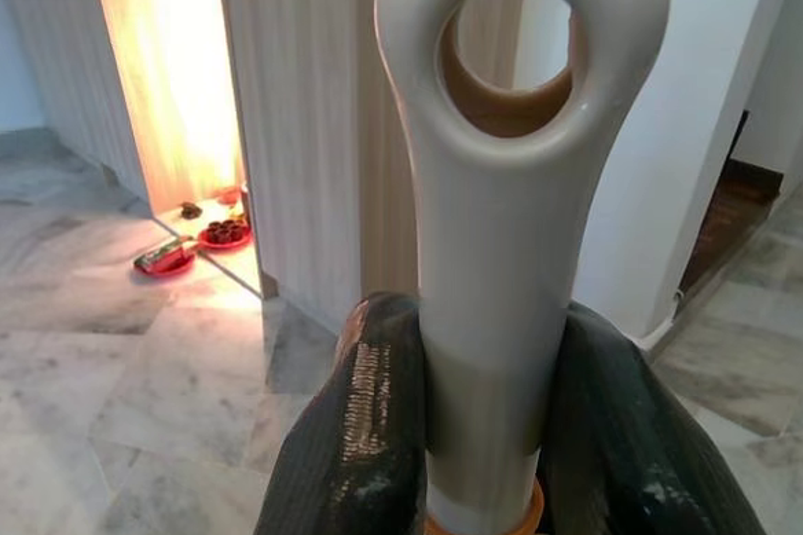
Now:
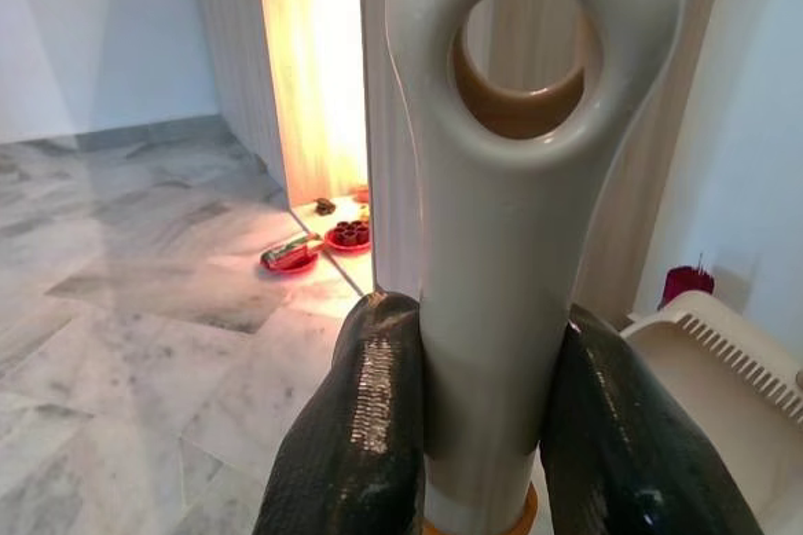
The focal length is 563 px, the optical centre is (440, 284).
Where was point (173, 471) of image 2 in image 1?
[90, 465]
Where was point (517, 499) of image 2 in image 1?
on the gripper
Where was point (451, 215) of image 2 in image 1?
moved
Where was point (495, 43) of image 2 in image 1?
[361, 43]
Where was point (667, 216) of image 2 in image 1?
hidden
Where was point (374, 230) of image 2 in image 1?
[255, 221]
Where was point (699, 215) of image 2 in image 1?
hidden
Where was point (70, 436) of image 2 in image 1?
out of view
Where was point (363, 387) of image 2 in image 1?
on the gripper
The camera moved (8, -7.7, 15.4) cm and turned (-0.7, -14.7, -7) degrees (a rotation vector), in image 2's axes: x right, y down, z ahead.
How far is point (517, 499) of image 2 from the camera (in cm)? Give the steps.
In image 1: it moves with the camera, so can't triangulate
Depth by eye: about 10.1 cm
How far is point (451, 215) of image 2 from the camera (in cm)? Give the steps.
In image 1: it moved, so can't triangulate
Depth by eye: about 6.7 cm
